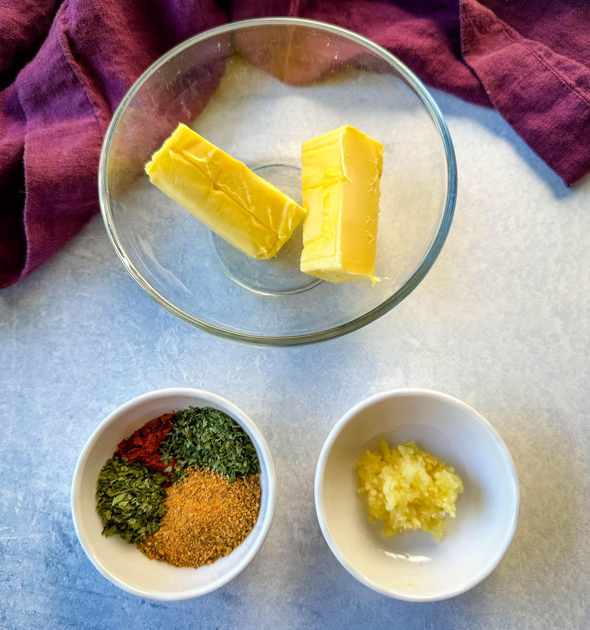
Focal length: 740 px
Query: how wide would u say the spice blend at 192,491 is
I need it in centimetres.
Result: Measured across, the spice blend at 192,491 comes to 8.9 centimetres.
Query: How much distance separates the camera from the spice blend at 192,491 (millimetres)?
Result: From the lens, the spice blend at 192,491 is about 395 millimetres away.
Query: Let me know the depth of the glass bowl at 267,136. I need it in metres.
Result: The estimated depth of the glass bowl at 267,136 from the camera is 0.431 metres.
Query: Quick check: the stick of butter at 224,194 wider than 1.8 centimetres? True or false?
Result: True
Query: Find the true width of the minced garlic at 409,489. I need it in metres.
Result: A grasp on the minced garlic at 409,489 requires a jaw opening of about 0.058 metres.
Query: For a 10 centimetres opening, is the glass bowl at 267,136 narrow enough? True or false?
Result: False
